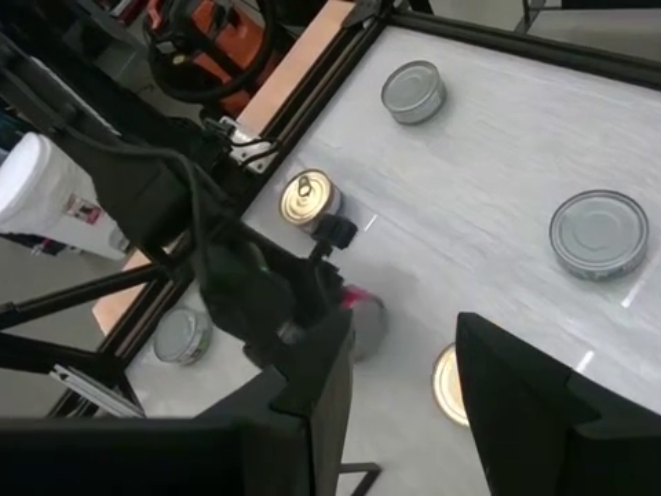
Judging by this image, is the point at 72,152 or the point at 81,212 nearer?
the point at 72,152

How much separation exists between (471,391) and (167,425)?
71mm

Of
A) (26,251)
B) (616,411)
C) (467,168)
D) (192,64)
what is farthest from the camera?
(26,251)

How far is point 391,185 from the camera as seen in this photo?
605mm

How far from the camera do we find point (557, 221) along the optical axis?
43.0 cm

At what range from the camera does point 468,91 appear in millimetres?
596

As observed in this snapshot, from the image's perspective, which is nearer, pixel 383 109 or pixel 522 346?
pixel 522 346

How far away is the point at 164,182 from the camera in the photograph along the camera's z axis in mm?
375

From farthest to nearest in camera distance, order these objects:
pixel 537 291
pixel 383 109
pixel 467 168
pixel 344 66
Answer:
pixel 344 66 > pixel 383 109 > pixel 467 168 > pixel 537 291

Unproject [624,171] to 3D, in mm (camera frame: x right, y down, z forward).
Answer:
(311, -81, 444)

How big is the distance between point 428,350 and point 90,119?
39.0 cm

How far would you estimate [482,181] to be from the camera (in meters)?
0.532

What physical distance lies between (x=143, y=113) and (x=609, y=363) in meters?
0.579

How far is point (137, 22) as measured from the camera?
3368mm

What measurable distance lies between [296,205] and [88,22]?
3014mm

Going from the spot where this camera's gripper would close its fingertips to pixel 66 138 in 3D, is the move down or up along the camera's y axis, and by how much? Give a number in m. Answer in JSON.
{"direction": "up", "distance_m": 0.108}

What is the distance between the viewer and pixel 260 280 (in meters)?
0.363

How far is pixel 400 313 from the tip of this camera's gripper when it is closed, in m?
0.425

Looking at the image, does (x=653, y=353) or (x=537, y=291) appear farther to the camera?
(x=537, y=291)

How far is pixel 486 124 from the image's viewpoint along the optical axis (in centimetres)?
56.0

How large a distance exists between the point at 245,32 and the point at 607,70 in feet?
6.390

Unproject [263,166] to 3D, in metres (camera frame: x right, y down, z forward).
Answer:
(-0.108, -0.134, 0.744)

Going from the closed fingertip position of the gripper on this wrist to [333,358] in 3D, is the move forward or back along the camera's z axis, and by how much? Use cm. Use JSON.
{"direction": "back", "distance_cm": 3.1}

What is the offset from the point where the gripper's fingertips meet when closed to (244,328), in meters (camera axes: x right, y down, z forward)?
(-0.089, 0.047, 0.261)

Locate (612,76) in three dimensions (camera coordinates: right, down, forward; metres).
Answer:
(0.327, -0.199, 0.488)

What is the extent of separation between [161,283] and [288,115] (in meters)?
0.354

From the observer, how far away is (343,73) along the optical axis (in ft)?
2.428
